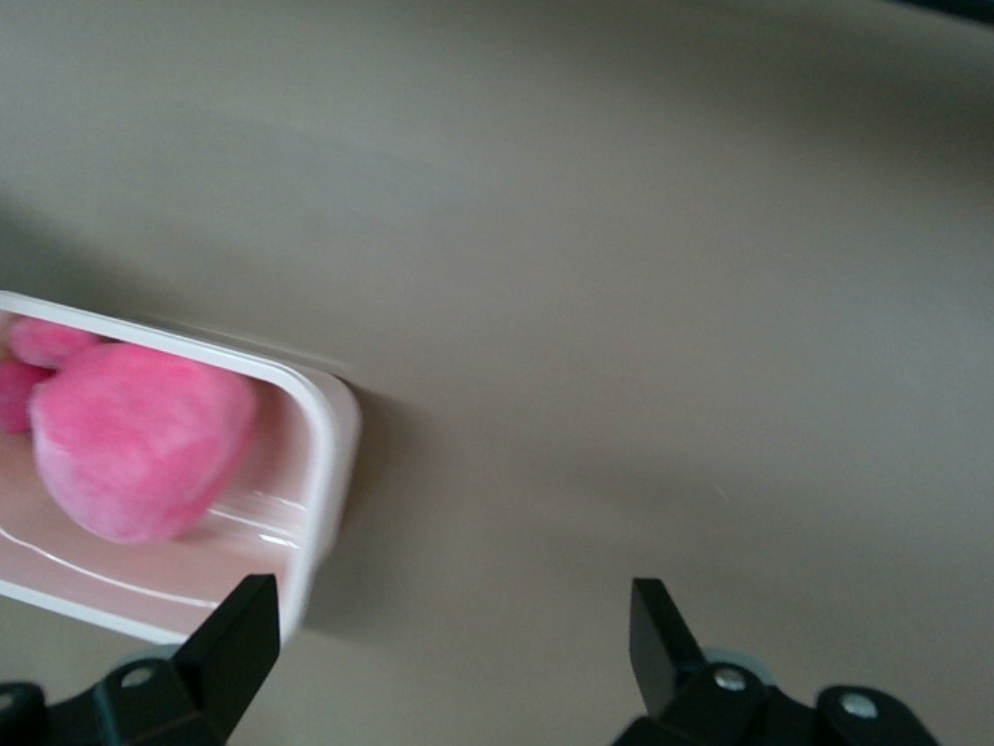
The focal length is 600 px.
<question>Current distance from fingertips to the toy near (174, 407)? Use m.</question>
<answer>0.393</answer>
